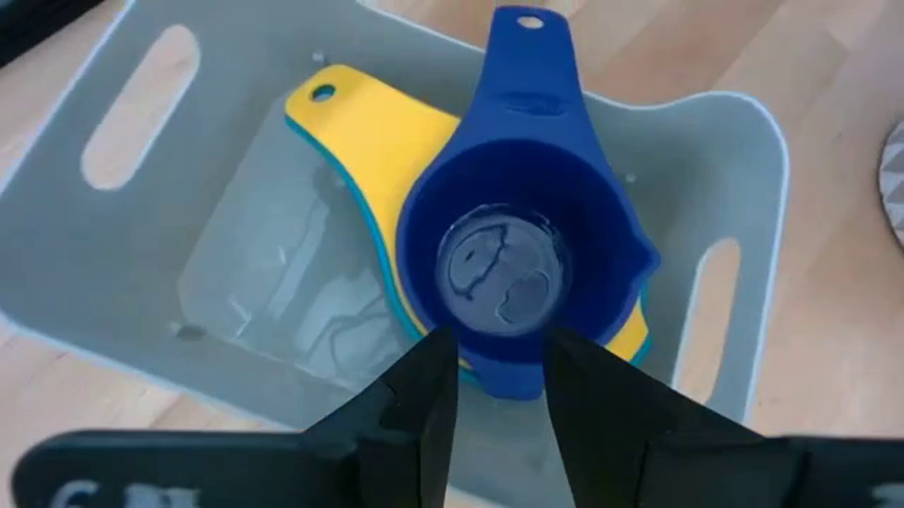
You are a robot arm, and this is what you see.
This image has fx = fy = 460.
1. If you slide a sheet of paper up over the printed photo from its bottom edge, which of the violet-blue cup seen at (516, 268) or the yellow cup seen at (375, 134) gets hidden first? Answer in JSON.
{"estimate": "the violet-blue cup"}
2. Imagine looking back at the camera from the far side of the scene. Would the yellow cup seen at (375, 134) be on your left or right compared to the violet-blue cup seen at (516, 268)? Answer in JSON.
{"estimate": "right"}
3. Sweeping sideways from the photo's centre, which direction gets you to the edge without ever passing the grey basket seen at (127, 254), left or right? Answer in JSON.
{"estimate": "right"}
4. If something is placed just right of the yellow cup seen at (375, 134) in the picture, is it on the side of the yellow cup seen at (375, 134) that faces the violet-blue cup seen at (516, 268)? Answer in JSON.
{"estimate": "yes"}
